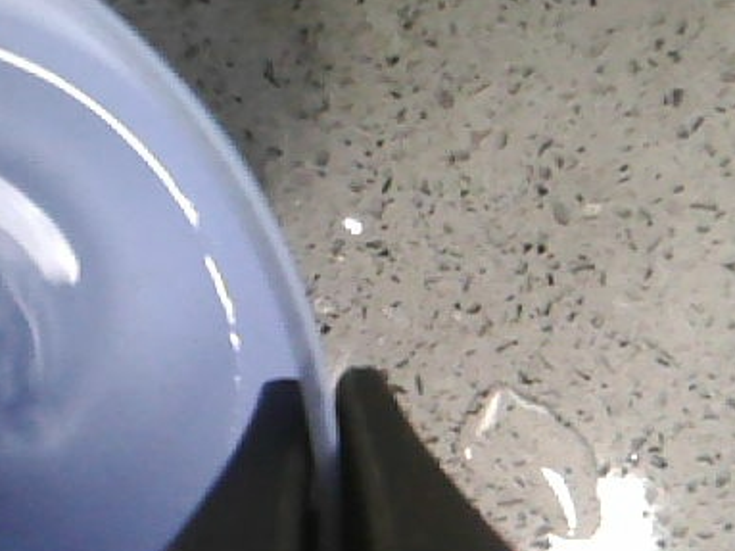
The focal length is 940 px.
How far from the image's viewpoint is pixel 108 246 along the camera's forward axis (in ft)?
0.498

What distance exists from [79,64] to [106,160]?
0.016 metres

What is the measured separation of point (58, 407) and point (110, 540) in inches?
0.89

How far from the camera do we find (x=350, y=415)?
102 mm

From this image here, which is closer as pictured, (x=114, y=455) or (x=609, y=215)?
(x=114, y=455)

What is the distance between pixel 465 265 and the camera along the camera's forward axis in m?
0.175

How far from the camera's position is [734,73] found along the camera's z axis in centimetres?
16.7

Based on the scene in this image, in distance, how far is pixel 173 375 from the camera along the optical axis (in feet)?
0.497

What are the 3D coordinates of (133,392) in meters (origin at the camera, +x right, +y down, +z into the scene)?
(-0.038, 0.019, 0.153)

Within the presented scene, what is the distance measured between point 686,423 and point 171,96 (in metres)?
0.111

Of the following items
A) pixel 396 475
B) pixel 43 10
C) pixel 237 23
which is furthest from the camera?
pixel 237 23

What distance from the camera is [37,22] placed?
5.40 inches

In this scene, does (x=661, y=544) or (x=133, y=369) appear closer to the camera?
(x=133, y=369)

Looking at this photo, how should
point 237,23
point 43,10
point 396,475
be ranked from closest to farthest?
point 396,475 < point 43,10 < point 237,23

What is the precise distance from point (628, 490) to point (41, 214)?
11.8 centimetres

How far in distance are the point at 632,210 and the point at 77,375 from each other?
0.332ft

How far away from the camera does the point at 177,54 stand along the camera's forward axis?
0.549ft

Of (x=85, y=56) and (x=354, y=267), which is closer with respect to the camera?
(x=85, y=56)

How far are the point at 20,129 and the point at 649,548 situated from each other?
0.137m

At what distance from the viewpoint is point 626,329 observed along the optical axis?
0.177 metres

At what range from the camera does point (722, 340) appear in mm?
177

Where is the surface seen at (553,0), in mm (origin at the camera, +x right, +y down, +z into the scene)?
(33, -49, 165)

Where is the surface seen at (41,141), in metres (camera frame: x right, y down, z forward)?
(-0.052, -0.021, 0.147)
